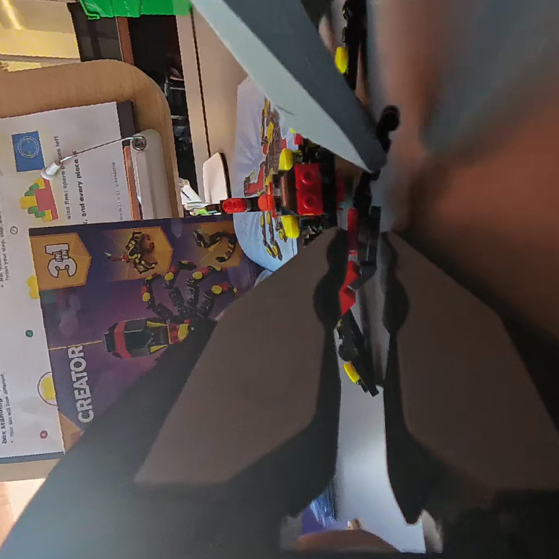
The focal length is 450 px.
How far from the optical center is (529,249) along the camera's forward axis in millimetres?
89

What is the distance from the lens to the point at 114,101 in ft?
1.308

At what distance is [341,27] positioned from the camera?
0.164 meters

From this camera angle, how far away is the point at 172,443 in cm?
7.5

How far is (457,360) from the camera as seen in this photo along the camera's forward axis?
0.080 m

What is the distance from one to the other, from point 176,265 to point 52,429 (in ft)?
0.672

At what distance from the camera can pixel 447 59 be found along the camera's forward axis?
4.26 inches

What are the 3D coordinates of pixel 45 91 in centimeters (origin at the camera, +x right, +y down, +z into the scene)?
(-18.2, -15.3, 41.4)

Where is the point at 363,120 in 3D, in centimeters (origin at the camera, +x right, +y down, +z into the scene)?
(2.2, -3.9, 10.9)

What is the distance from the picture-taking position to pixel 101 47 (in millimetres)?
2592

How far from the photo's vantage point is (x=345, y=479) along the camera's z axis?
230 millimetres

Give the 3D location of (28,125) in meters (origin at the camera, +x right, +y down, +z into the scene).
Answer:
(-0.196, -0.126, 0.418)

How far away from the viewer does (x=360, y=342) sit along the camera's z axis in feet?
0.553
